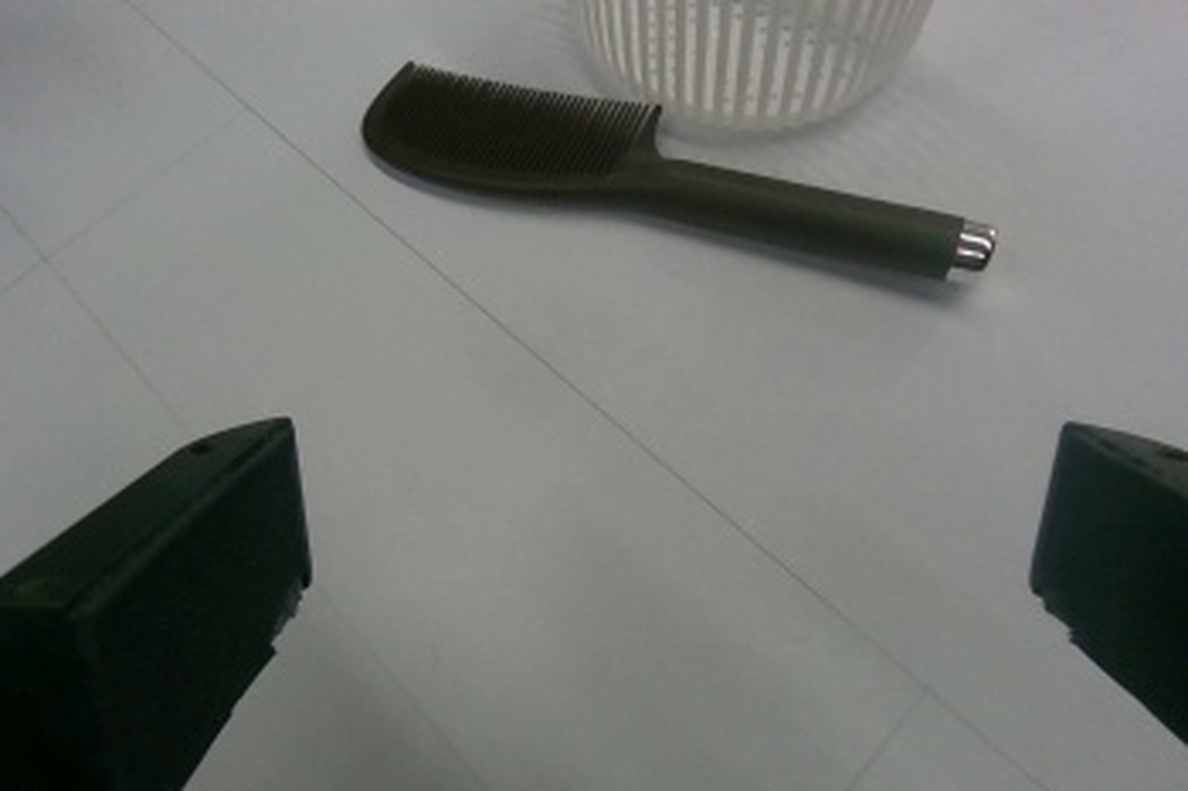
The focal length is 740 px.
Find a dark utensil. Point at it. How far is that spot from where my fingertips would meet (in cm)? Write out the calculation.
Where the fingertips would meet: at (657, 463), depth ≈ 11.2 cm
Dark utensil: at (487, 137), depth ≈ 25.7 cm
Forward = object depth − fingertip depth = 25.7 − 11.2 = 14.5 cm
Right of the fingertips ≈ -4.8 cm
Down from the fingertips ≈ -10.3 cm
Total distance = √(forward² + right² + down²) = √(14.5² + (-4.8)² + (-10.3)²) = 18.4 cm
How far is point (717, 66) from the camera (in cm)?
22.6
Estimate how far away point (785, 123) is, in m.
0.24
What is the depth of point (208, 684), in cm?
7.1
